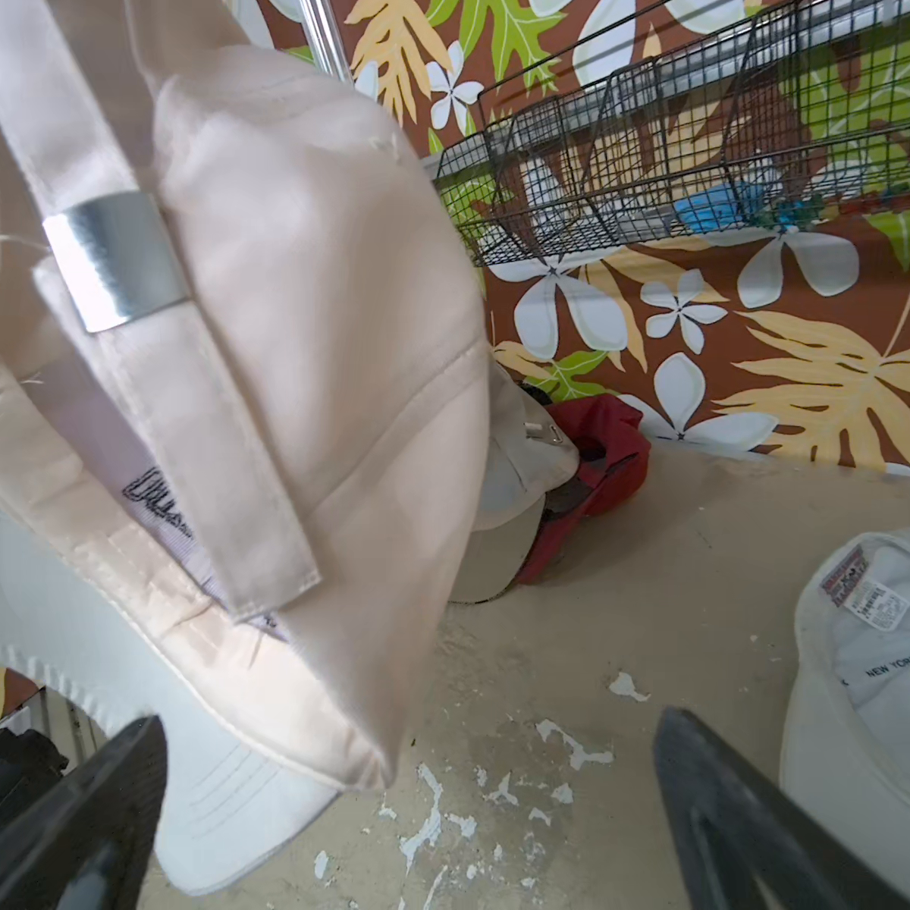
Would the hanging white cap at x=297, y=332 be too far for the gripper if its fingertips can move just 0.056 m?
Yes
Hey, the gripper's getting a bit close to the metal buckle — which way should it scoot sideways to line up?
Left
